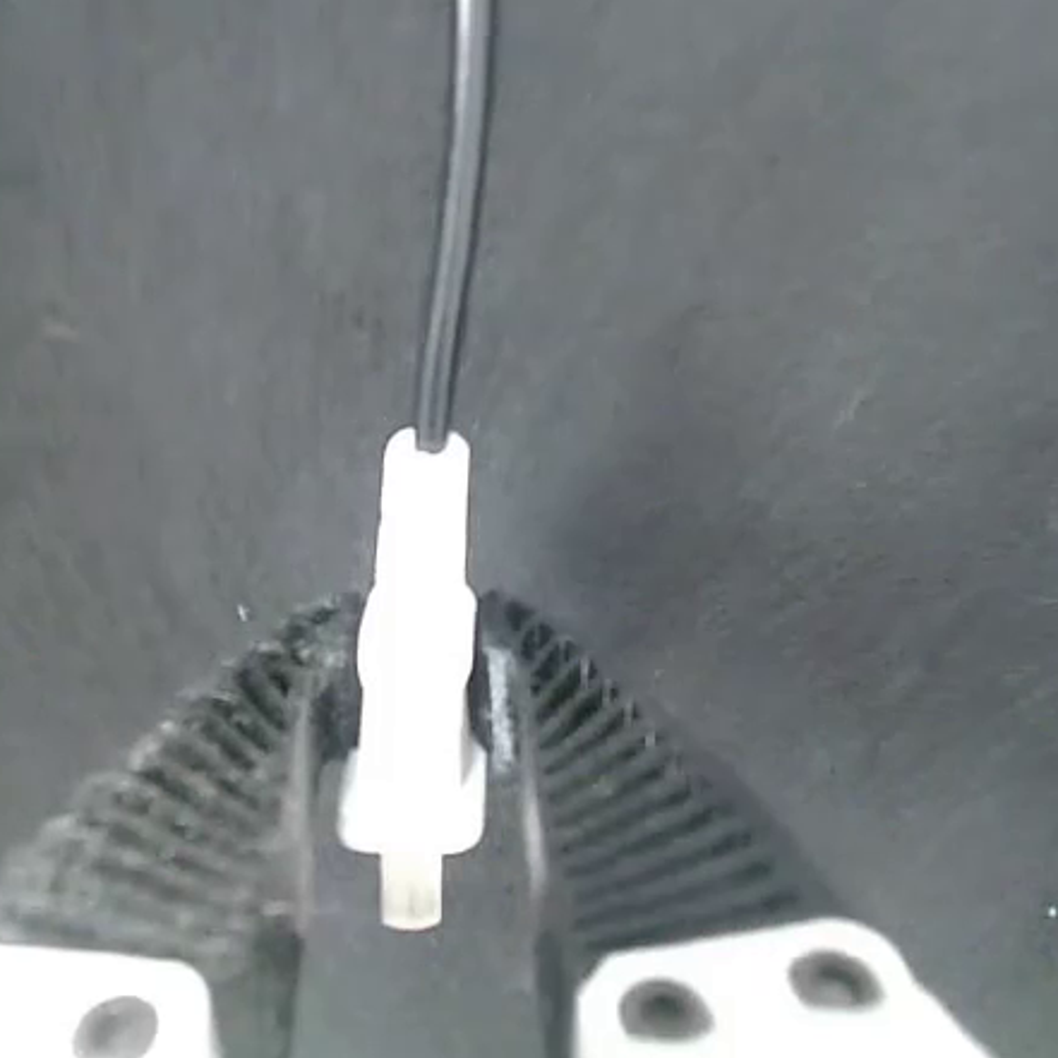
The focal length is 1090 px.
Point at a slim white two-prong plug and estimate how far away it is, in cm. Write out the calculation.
Pixel: (411, 644)
Edge pixels: (402, 930), (442, 444)
Apparent size = sqrt((442 - 402)^2 + (930 - 444)^2) = 488 px
Actual size: about 5.6 cm
Distance = focal length * actual size / apparent size = 1090 * 5.6 / 488 = 12.5 cm
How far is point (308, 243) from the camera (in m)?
0.15
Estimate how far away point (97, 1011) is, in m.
0.07
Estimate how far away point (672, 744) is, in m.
0.10
